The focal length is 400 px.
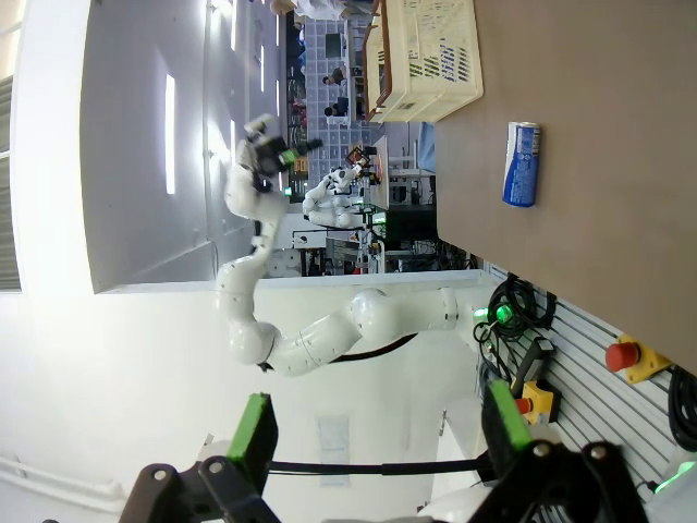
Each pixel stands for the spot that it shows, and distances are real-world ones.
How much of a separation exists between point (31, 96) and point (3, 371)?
1809 mm

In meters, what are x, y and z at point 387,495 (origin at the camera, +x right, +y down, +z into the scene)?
(0.318, 1.468, 2.329)

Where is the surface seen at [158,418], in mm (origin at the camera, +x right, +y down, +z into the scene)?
(-1069, 863, 2074)

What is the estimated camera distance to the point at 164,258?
111.40 inches

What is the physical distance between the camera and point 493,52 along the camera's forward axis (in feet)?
2.240

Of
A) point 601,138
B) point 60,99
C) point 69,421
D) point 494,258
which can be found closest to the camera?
point 601,138

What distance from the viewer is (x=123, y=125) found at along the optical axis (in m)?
2.185

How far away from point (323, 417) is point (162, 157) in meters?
2.245

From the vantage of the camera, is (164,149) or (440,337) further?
(164,149)

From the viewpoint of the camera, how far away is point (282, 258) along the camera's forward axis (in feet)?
17.124

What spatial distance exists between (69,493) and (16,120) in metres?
2.633

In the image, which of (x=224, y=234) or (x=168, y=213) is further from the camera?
(x=224, y=234)

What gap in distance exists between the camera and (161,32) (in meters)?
2.545

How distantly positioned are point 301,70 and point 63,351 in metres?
5.670

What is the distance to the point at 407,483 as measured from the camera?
2.305 metres

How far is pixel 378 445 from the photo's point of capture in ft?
7.303

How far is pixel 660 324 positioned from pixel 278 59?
6.850m

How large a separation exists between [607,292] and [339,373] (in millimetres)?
1755

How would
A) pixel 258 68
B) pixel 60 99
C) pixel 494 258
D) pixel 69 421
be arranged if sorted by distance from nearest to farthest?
pixel 494 258 < pixel 60 99 < pixel 69 421 < pixel 258 68

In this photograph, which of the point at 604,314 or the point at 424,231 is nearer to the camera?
the point at 604,314

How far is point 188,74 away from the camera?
3225 millimetres

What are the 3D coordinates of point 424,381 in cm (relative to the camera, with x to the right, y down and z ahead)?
(47.8, 61.0, 213.2)

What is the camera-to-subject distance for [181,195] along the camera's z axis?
10.477ft
